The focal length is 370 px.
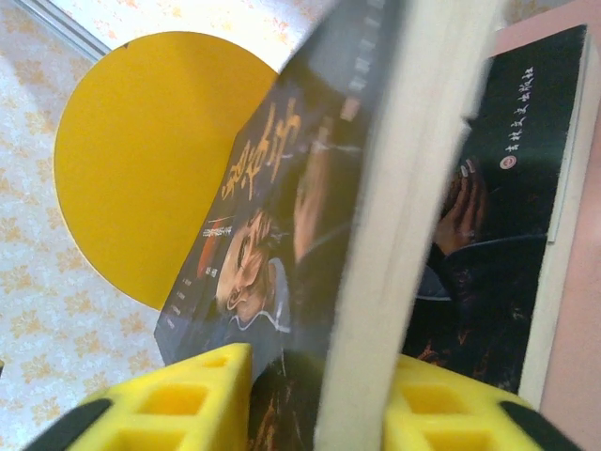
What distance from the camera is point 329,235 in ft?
0.240

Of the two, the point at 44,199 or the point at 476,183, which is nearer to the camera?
the point at 476,183

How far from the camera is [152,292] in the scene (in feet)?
0.772

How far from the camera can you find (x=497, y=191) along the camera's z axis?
0.120 meters

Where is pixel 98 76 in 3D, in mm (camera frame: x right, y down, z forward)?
(-122, -86, 215)

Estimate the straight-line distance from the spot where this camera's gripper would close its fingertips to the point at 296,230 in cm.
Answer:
3.3

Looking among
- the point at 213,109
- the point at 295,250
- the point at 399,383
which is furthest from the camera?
the point at 213,109

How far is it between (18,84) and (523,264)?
0.896m

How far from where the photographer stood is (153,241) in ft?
0.771

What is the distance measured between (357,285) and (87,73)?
0.225 metres

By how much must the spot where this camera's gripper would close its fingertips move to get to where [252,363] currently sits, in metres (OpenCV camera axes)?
(-0.014, 0.001, 0.001)

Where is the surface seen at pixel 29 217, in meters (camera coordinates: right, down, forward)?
(-0.540, -0.010, 0.714)

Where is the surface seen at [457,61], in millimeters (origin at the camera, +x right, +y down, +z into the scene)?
(25, -27, 60)

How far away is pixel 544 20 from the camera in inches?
6.79

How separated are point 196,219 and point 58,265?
0.662m

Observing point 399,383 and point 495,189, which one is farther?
point 495,189

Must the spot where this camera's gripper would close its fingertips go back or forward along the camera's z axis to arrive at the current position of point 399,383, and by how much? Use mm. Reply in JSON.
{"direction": "back", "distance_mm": 23}

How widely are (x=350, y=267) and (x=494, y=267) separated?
68 millimetres

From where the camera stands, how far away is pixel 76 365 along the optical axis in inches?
30.31

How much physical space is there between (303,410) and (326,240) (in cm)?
3.2

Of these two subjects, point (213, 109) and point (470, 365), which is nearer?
point (470, 365)

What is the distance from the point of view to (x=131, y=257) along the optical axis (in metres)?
0.227

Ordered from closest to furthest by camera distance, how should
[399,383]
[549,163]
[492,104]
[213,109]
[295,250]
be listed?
[399,383], [295,250], [549,163], [492,104], [213,109]

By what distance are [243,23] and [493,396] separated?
586 millimetres

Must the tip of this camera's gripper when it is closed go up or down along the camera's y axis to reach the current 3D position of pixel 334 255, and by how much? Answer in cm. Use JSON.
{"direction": "up", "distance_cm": 2.9}

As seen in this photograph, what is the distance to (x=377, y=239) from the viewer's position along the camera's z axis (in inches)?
2.37

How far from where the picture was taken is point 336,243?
0.225 ft
